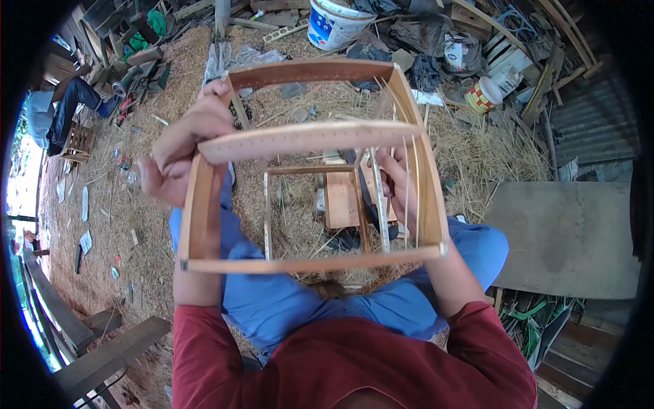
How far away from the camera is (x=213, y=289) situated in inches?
11.15

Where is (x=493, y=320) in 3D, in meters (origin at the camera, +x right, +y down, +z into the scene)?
(0.268, 0.182, 0.221)

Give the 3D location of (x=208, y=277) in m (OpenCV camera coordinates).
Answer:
(-0.187, 0.109, 0.276)

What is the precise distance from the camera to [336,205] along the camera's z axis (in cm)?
58.9

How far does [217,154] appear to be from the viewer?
0.16 m

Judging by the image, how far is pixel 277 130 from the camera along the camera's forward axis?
0.15 m

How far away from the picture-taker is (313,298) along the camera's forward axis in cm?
45.5

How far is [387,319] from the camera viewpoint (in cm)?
42.0

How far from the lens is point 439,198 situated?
5.99 inches

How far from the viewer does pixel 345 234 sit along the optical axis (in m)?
0.78

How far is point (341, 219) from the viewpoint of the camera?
0.60 metres

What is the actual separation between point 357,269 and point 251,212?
48.7cm

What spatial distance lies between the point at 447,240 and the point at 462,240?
37.1 cm

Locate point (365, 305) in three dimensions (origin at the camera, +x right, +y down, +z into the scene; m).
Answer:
(0.089, 0.235, 0.459)

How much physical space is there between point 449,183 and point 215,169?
0.99m
